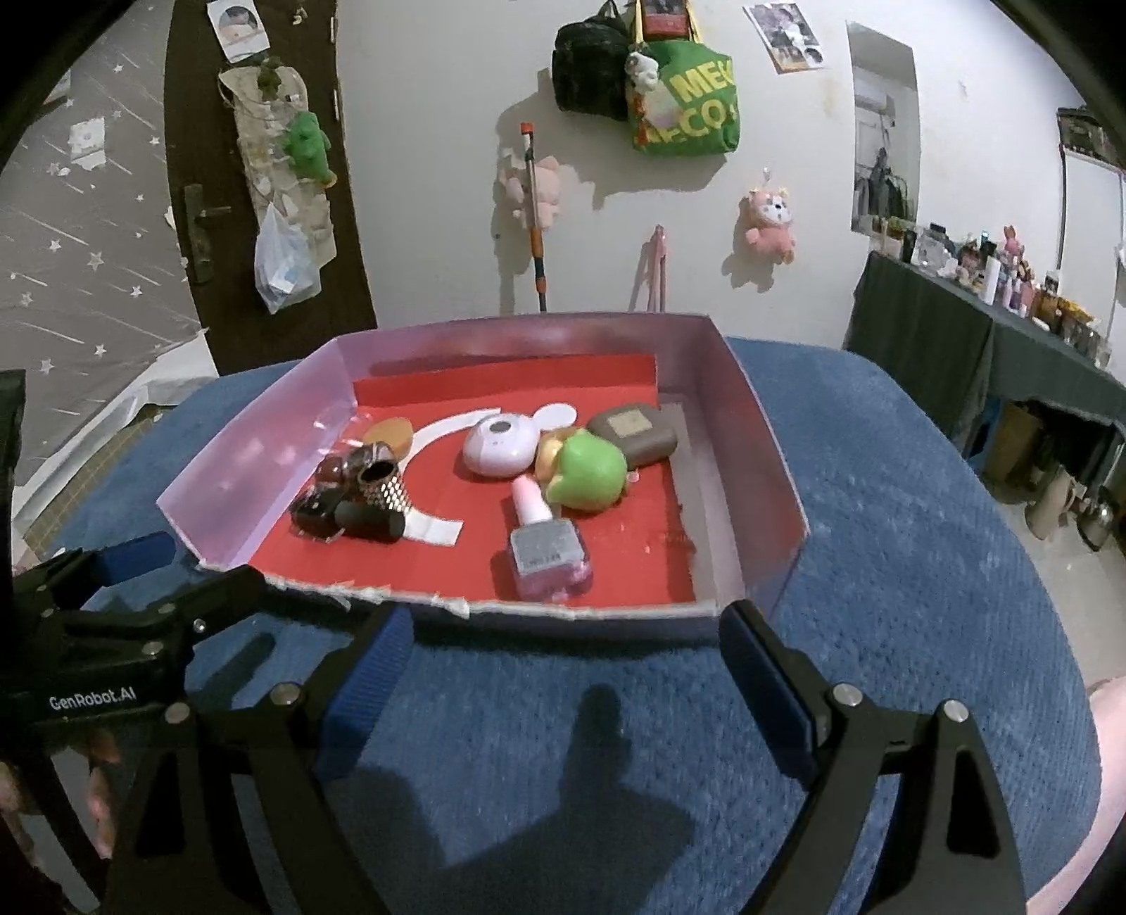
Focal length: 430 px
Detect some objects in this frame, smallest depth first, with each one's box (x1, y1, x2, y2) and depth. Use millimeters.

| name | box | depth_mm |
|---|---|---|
| pink nail polish bottle | [509, 475, 593, 602] | 184 |
| pink cardboard box | [158, 313, 808, 640] | 204 |
| green toy figure | [545, 429, 628, 512] | 213 |
| black hair clip | [289, 484, 346, 539] | 218 |
| grey plastic case | [587, 403, 678, 469] | 250 |
| white toy head | [462, 414, 540, 479] | 250 |
| white plastic bag | [255, 203, 322, 314] | 836 |
| white toy head | [749, 189, 793, 227] | 999 |
| pink plush toy | [745, 189, 796, 264] | 1052 |
| pink plush toy | [498, 156, 562, 230] | 1067 |

